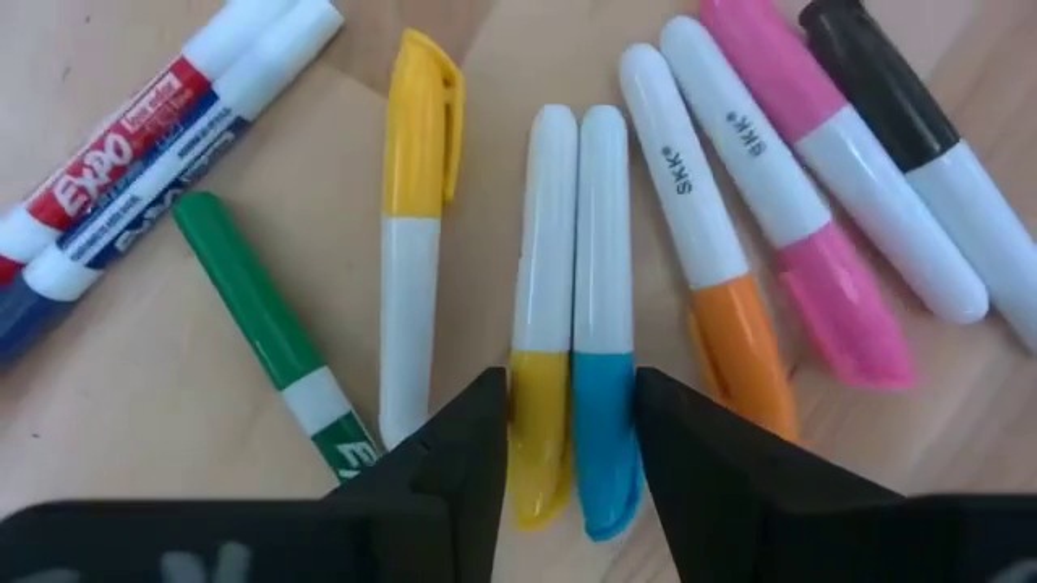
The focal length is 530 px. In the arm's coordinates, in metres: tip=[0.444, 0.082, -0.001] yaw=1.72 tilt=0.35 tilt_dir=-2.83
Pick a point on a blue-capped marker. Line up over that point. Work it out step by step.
Blue-capped marker: pixel (603, 292)
Spot straight below the gripper: (570, 382)
Error right in the image ≈ 0.007 m
Error up in the image ≈ 0.019 m
Image right, in the arm's axes = (cos(yaw), sin(yaw)) = (cos(1.72), sin(1.72)) = (-0.149, 0.989)
Image up, in the arm's axes = (-sin(yaw), cos(yaw)) = (-0.989, -0.149)
Move = error right × image right + error up × image up = 0.007 × (-0.149, 0.989) + 0.019 × (-0.989, -0.149) = (-0.020, 0.004) m
Goal = tip + move = (0.444, 0.082) + (-0.020, 0.004) = (0.424, 0.086) m
Length of the move = √((-0.020)² + 0.004²) = 0.02040 m
Lined up before the move (within 0.02 m)? 0.02040 ≥ 0.02, so no
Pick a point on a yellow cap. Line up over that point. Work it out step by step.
Yellow cap: pixel (540, 446)
Spot straight below the gripper: (570, 382)
Error right in the image ≈ -0.006 m
Error up in the image ≈ -0.011 m
Image right, in the arm's axes = (cos(yaw), sin(yaw)) = (cos(1.72), sin(1.72)) = (-0.149, 0.989)
Image up, in the arm's axes = (-sin(yaw), cos(yaw)) = (-0.989, -0.149)
Move = error right × image right + error up × image up = -0.006 × (-0.149, 0.989) + (-0.011) × (-0.989, -0.149) = (0.012, -0.004) m
Goal = tip + move = (0.444, 0.082) + (0.012, -0.004) = (0.456, 0.078) m
Length of the move = √(0.012² + (-0.004)²) = 0.013 m
Lined up before the move (within 0.02 m)? 0.013 < 0.02, so yes
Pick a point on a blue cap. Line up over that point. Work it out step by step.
Blue cap: pixel (603, 462)
Spot straight below the gripper: (570, 382)
Error right in the image ≈ 0.007 m
Error up in the image ≈ -0.014 m
Image right, in the arm's axes = (cos(yaw), sin(yaw)) = (cos(1.72), sin(1.72)) = (-0.149, 0.989)
Image up, in the arm's axes = (-sin(yaw), cos(yaw)) = (-0.989, -0.149)
Move = error right × image right + error up × image up = 0.007 × (-0.149, 0.989) + (-0.014) × (-0.989, -0.149) = (0.013, 0.009) m
Goal = tip + move = (0.444, 0.082) + (0.013, 0.009) = (0.457, 0.091) m
Length of the move = √(0.013² + 0.009²) = 0.016 m
Lined up before the move (within 0.02 m)? 0.016 < 0.02, so yes
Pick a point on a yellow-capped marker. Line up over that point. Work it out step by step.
Yellow-capped marker: pixel (543, 292)
Spot straight below the gripper: (570, 382)
Error right in the image ≈ -0.005 m
Error up in the image ≈ 0.019 m
Image right, in the arm's axes = (cos(yaw), sin(yaw)) = (cos(1.72), sin(1.72)) = (-0.149, 0.989)
Image up, in the arm's axes = (-sin(yaw), cos(yaw)) = (-0.989, -0.149)
Move = error right × image right + error up × image up = -0.005 × (-0.149, 0.989) + 0.019 × (-0.989, -0.149) = (-0.018, -0.008) m
Goal = tip + move = (0.444, 0.082) + (-0.018, -0.008) = (0.426, 0.074) m
Length of the move = √((-0.018)² + (-0.008)²) = 0.01970 m
Lined up before the move (within 0.02 m)? 0.01970 < 0.02, so yes
